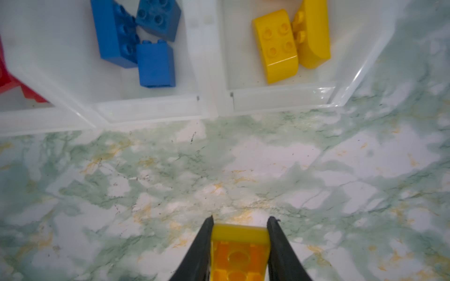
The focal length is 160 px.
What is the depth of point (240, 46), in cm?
17.1
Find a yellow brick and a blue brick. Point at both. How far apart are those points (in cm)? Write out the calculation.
Yellow brick: at (272, 29), depth ≈ 15.1 cm
Blue brick: at (118, 38), depth ≈ 14.2 cm
Difference across the image ≈ 14.2 cm
Depth difference = 15.1 - 14.2 = 0.9 cm
Distance = √(difference across the image² + depth difference²) = √(14.2² + 0.9²) = 14.2 cm
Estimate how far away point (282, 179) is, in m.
0.191
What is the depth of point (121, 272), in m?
0.208
